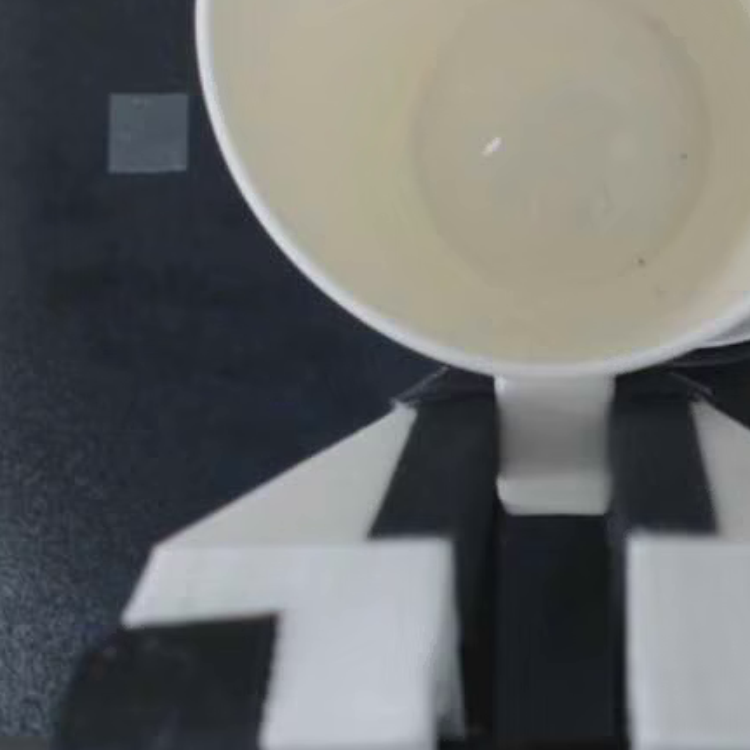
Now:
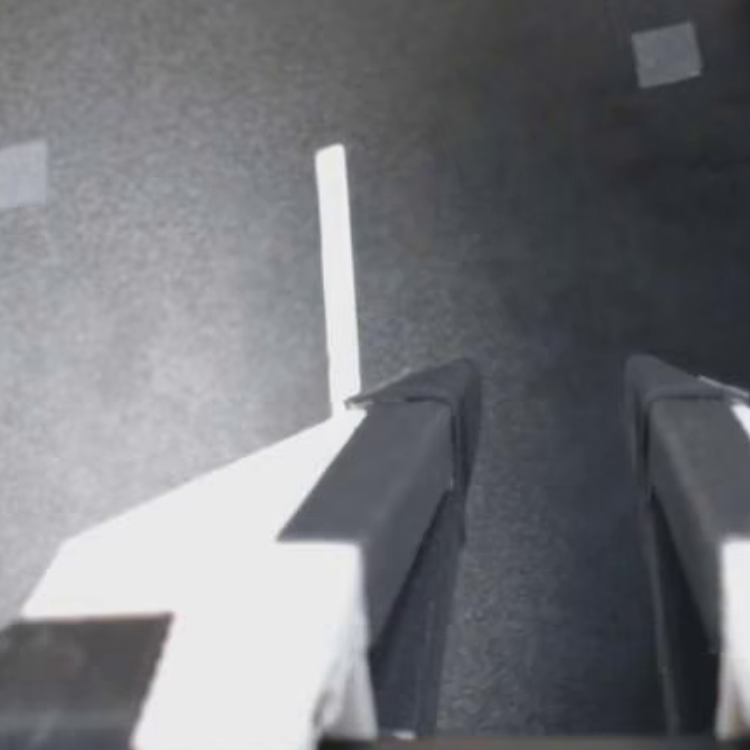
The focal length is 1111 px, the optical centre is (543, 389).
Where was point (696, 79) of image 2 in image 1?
[179, 173]
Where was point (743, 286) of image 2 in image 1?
[180, 464]
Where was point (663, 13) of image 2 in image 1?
[156, 76]
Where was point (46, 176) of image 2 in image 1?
out of view
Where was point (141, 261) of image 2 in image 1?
out of view
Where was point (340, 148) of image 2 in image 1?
out of view
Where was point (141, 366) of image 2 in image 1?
out of view
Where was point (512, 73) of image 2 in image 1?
out of view
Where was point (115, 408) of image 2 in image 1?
out of view
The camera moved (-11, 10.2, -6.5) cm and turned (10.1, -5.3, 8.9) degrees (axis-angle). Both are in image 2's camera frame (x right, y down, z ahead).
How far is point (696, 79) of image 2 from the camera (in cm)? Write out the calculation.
Match in image 1: (179, 173)
Lens distortion: small
Without the rotation = (179, 173) rotated by (-10.1, 5.3, -8.9) degrees = (281, 422)
Parallax in x = 281 - 696 = -415 px
Pixels from centre = 281 - 543 = -262 px
Depth = (focal length * move right - pixels from centre * move ahead) / parallax = (1111 * (-11) - (-262) * (-6.5)) / (-415) = (-12221 - 1703) / (-415) = -13924 / (-415) = 33.6 cm
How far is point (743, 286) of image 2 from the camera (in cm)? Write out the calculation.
Match in image 1: (180, 464)
Lens distortion: small
Without the rotation = (180, 464) rotated by (-10.1, 5.3, -8.9) degrees = (312, 709)
Parallax in x = 312 - 743 = -431 px
Pixels from centre = 312 - 543 = -231 px
Depth = (focal length * move right - pixels from centre * move ahead) / parallax = (1111 * (-11) - (-231) * (-6.5)) / (-431) = (-12221 - 1501.5) / (-431) = -13722.5 / (-431) = 31.8 cm
